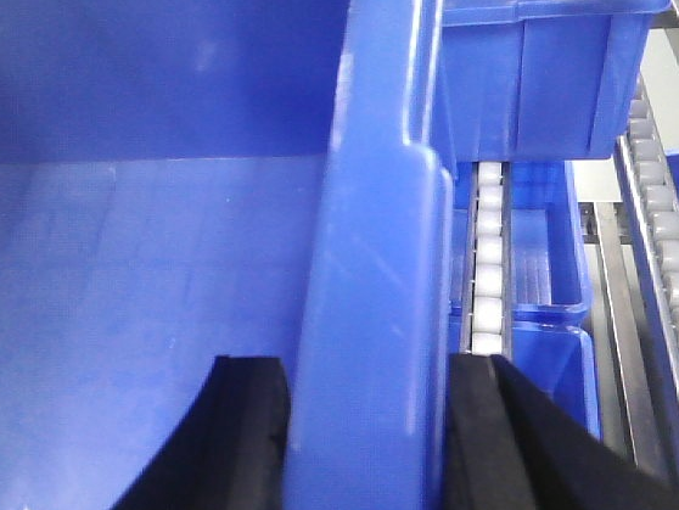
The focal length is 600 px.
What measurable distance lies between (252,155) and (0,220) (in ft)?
0.501

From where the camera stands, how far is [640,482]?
0.073 meters

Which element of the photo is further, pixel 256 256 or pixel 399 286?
pixel 256 256

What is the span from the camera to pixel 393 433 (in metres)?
0.086

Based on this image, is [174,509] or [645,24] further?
[645,24]

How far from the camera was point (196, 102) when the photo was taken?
0.291 m

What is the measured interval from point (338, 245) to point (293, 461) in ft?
0.111

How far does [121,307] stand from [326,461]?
0.715 feet

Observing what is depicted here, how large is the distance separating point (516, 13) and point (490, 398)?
1.426 feet

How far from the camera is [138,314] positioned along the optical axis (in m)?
0.275

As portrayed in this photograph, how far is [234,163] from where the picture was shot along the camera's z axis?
324 millimetres

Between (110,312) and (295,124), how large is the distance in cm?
12.4

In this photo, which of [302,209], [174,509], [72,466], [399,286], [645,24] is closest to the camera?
[174,509]

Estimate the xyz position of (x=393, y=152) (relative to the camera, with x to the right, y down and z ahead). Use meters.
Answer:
(0.010, -0.018, 0.106)

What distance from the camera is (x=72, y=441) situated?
0.871ft

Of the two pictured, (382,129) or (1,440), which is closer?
(382,129)

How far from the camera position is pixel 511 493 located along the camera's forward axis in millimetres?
80

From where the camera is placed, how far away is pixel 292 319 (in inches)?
12.16

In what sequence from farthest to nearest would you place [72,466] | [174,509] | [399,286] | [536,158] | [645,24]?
[536,158] > [645,24] > [72,466] > [399,286] > [174,509]

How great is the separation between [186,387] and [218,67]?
0.502 feet

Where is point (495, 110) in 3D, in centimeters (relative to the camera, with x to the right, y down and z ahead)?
(14.3, -13.3, 54.5)

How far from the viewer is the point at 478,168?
24.08 inches

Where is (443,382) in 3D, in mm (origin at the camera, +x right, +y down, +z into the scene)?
(17, 21, 98)
